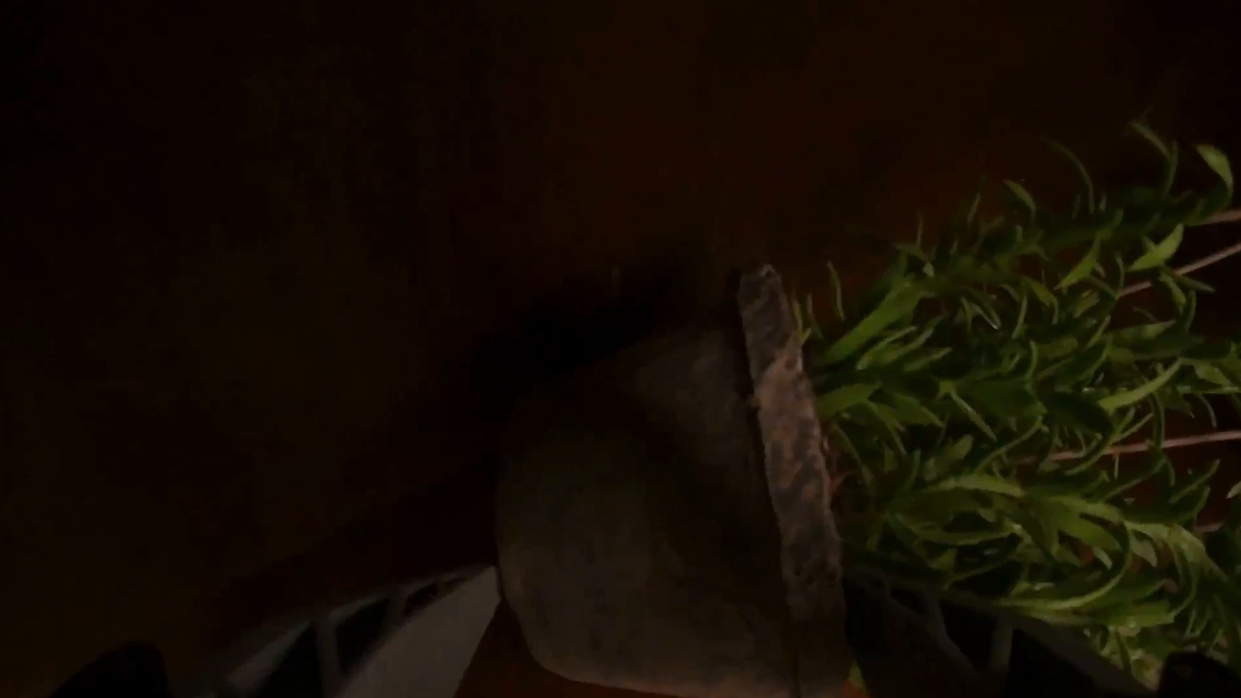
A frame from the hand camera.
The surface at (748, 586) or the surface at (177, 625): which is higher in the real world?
Of the surface at (748, 586) and the surface at (177, 625), the surface at (748, 586) is higher.
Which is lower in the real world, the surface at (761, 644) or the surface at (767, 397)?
The one that's lower is the surface at (761, 644).
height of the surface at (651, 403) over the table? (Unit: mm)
The surface at (651, 403) is 77 millimetres above the table.
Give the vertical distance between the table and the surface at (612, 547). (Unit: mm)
The surface at (612, 547) is 66 millimetres above the table.
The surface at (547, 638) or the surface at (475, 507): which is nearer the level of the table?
Of the surface at (547, 638) and the surface at (475, 507), the surface at (475, 507) is lower.
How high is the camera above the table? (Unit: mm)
The camera is 173 millimetres above the table.
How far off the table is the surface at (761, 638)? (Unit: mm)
Measured up from the table, the surface at (761, 638) is at 70 millimetres.
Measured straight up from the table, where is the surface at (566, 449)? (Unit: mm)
The surface at (566, 449) is 67 millimetres above the table.
